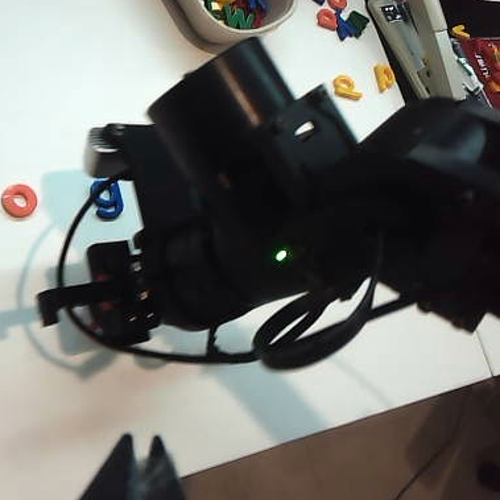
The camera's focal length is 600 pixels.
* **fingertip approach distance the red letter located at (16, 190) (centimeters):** 32.3
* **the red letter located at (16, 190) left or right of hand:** left
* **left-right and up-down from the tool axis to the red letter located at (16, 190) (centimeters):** 12.5 to the left, 11.3 down
